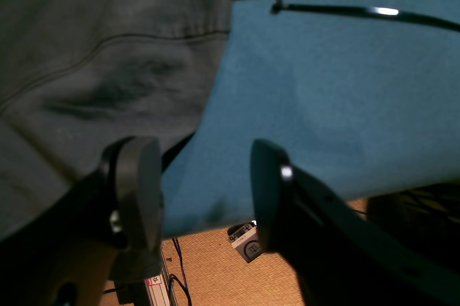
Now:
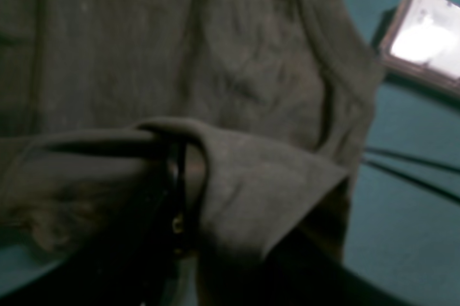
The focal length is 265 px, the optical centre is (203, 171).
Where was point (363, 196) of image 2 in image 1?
[298, 48]
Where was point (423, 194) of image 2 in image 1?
[372, 26]
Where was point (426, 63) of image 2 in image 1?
out of view
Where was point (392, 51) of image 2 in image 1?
out of view
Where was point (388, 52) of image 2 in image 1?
out of view
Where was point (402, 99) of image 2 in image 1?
out of view
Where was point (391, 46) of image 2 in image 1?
out of view
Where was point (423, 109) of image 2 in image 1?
out of view
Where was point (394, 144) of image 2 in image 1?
out of view
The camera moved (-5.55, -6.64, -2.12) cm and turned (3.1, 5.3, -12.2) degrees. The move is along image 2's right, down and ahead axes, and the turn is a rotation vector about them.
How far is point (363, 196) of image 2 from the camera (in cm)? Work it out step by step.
In image 1: (298, 48)
Lens distortion: small
With the camera's turn undone = (298, 48) rotated by (-3.1, -5.3, 12.2) degrees = (291, 87)
Shift in y = 87 - 196 = -109 px
Pixels from centre = 87 - 171 = -84 px
Depth = (focal length · move down - pixels from centre · move ahead) / shift = (265 · (-6.64) - (-84) · (-2.12)) / (-109) = (-1759.6 - 178.08) / (-109) = -1937.68 / (-109) = 17.8 cm
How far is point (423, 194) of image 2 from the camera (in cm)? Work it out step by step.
In image 1: (372, 26)
Lens distortion: small
With the camera's turn undone = (372, 26) rotated by (-3.1, -5.3, 12.2) degrees = (359, 84)
Shift in y = 84 - 194 = -110 px
Pixels from centre = 84 - 171 = -87 px
Depth = (focal length · move down - pixels from centre · move ahead) / shift = (265 · (-6.64) - (-87) · (-2.12)) / (-110) = (-1759.6 - 184.44) / (-110) = -1944.04 / (-110) = 17.7 cm
